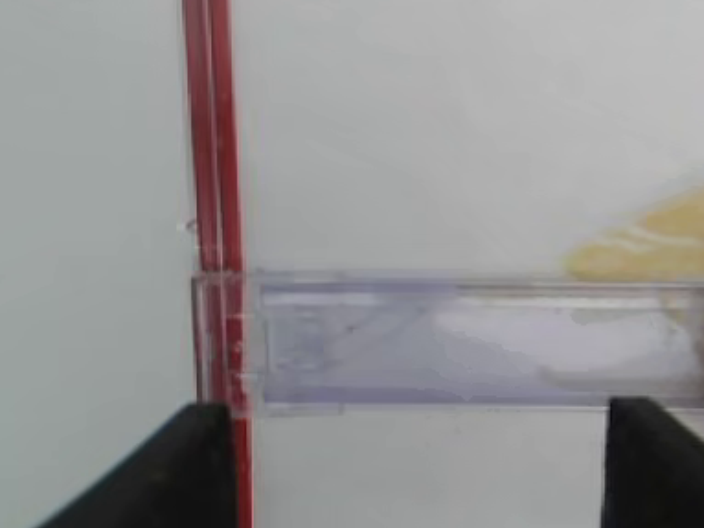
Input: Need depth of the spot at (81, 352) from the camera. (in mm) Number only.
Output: 238
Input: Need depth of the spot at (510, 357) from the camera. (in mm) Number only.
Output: 230
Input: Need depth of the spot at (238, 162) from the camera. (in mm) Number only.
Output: 220
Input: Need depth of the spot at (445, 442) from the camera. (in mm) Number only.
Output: 238
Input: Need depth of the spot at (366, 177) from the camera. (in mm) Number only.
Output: 219
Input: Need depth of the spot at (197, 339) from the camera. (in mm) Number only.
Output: 235
